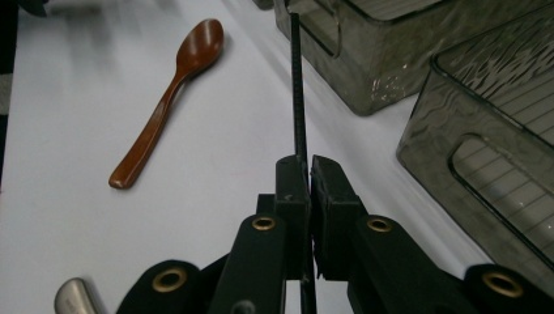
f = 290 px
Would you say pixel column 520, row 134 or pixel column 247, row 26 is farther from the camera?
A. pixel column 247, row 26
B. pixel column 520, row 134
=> A.
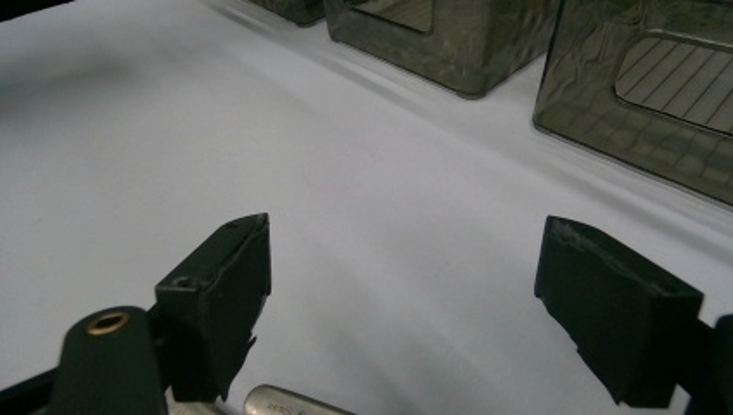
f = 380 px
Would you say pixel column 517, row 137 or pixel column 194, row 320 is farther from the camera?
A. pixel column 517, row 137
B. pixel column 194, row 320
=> A.
